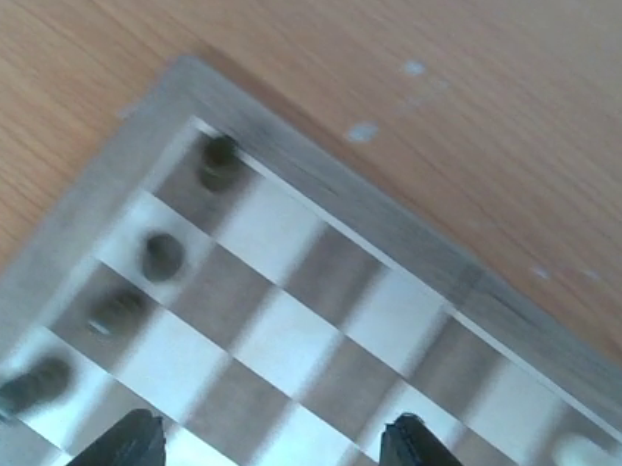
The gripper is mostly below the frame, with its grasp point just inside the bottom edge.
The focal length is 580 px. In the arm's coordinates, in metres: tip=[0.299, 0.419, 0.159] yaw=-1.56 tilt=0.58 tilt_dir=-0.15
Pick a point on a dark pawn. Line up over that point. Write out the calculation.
Dark pawn: pixel (44, 382)
Going straight down, the gripper lands at: (246, 375)
Error right in the image ≈ -0.065 m
Error up in the image ≈ 0.000 m
Image right, in the arm's axes = (cos(yaw), sin(yaw)) = (cos(-1.56), sin(-1.56)) = (0.011, -1.000)
Image up, in the arm's axes = (-sin(yaw), cos(yaw)) = (1.000, 0.011)
Move = error right × image right + error up × image up = -0.065 × (0.011, -1.000) + 0.000 × (1.000, 0.011) = (-0.001, 0.065) m
Target = tip + move = (0.299, 0.419) + (-0.001, 0.065) = (0.298, 0.484) m
Length of the move = √((-0.001)² + 0.065²) = 0.065 m
Lined up already (within 0.02 m)? 0.065 ≥ 0.02, so no
